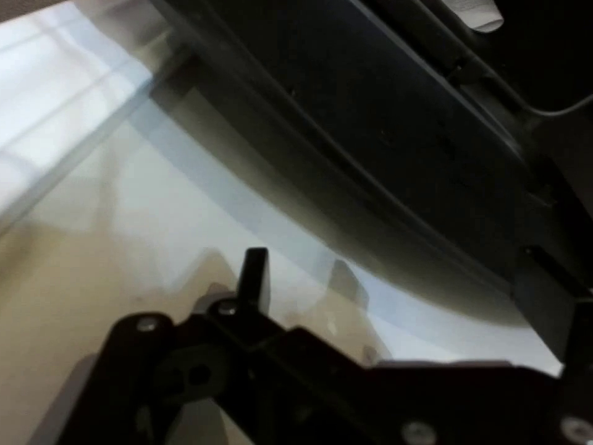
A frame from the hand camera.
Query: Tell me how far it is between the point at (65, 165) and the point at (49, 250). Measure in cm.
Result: About 3.5cm, straight-line.
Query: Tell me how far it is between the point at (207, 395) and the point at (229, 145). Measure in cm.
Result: About 14.3cm, straight-line.
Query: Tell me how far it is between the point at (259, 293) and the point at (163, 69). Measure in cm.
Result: About 14.6cm, straight-line.
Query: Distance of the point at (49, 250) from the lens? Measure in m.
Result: That's 0.156m.
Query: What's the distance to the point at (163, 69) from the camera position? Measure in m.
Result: The camera is 0.224m from the point at (163, 69).
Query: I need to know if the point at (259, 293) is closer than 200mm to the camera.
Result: Yes.
